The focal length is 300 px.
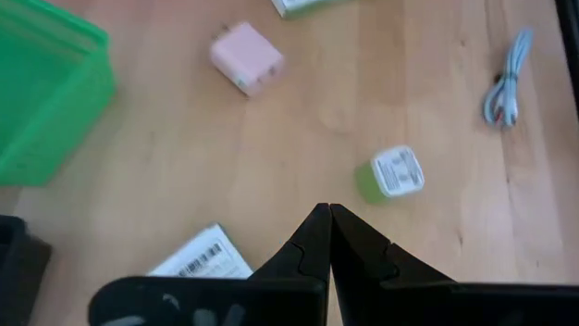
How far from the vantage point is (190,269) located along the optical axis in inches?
7.31

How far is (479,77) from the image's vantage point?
292mm

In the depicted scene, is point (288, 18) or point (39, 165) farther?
point (288, 18)

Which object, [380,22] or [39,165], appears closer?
[39,165]

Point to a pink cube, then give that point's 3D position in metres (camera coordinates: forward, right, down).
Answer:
(246,68), at (0.226, -0.032, -0.071)

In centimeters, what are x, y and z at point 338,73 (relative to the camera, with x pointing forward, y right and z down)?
(26.5, 4.3, -7.9)

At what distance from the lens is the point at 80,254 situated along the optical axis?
19.2 centimetres

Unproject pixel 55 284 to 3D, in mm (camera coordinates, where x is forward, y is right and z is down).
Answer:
(185, -145, 75)

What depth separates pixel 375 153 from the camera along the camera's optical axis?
24.8 cm

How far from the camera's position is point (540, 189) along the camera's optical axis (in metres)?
0.27

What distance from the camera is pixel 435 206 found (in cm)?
24.3

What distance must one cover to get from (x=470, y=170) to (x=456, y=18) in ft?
0.55

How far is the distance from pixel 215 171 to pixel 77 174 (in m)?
0.09

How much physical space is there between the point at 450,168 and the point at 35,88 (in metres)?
0.33

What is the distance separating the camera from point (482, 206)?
25.0 cm

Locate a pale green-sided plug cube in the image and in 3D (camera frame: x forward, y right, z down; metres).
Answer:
[392, 173], at (0.205, 0.071, 0.007)

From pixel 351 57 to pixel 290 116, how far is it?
0.09 metres

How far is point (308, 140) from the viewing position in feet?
0.80

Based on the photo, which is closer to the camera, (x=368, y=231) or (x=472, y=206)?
(x=368, y=231)

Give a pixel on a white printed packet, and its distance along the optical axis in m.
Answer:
[203, 260], 0.188 m
